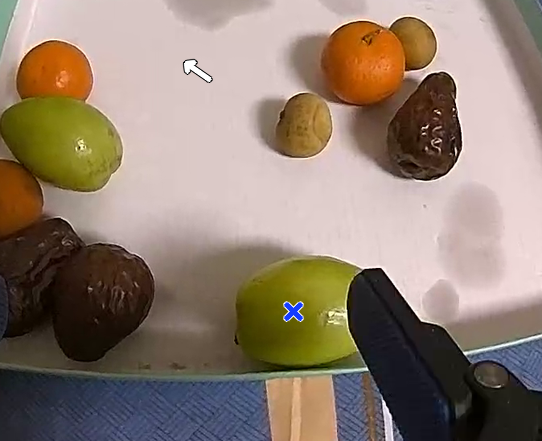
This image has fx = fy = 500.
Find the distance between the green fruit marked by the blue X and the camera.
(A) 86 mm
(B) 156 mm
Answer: B
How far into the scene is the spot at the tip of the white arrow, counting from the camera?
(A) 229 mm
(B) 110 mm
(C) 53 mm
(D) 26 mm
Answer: A
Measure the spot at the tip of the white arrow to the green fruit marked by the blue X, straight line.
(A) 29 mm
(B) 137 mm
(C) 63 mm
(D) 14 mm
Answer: B
